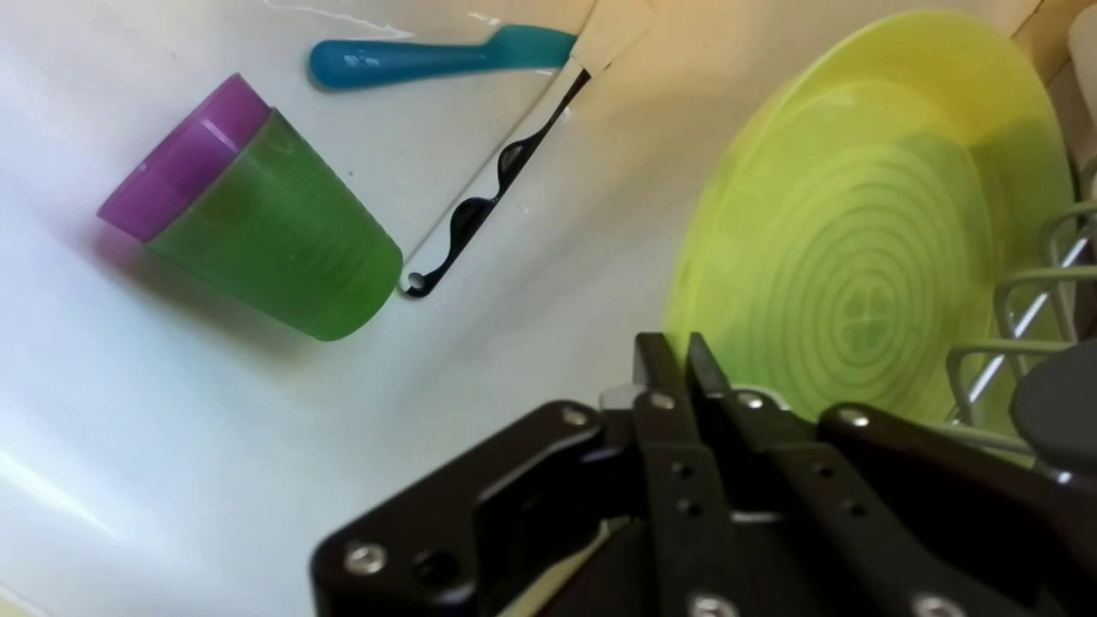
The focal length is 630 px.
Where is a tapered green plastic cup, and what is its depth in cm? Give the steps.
Location: (276, 236)
Edges: (214, 181), (363, 324)
Span in the image = sqrt((363 - 214)^2 + (324 - 181)^2) = 207 px
Physical span ≈ 8.2 cm
Distance = focal length * physical span / span in the image = 630 * 8.2 / 207 = 25.0 cm
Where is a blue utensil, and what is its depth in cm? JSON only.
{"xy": [348, 62], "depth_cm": 30.9}
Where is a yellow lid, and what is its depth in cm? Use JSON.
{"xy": [889, 185], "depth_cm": 20.2}
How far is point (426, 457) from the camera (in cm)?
34.0
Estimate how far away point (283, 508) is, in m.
0.305
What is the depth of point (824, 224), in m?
0.196
